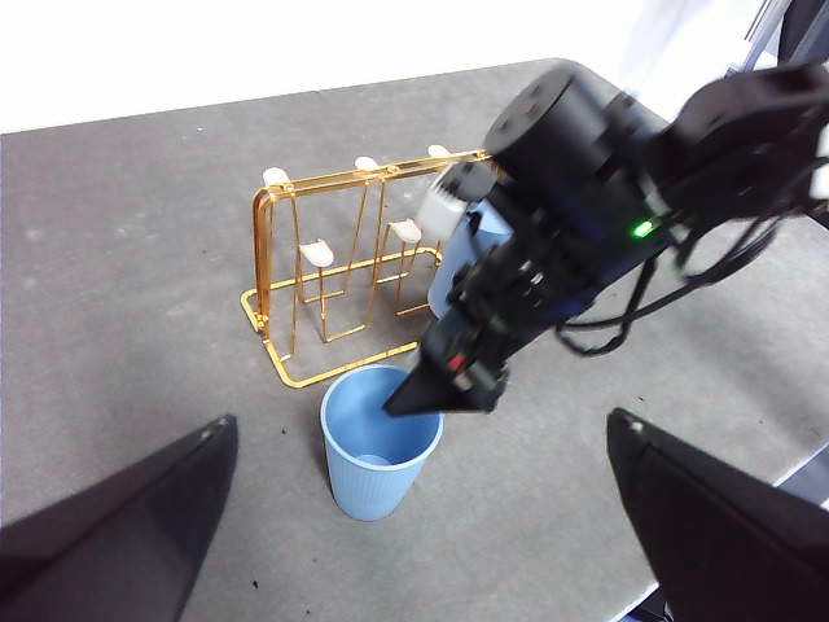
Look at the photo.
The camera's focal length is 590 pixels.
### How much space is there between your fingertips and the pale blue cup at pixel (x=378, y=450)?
356 mm

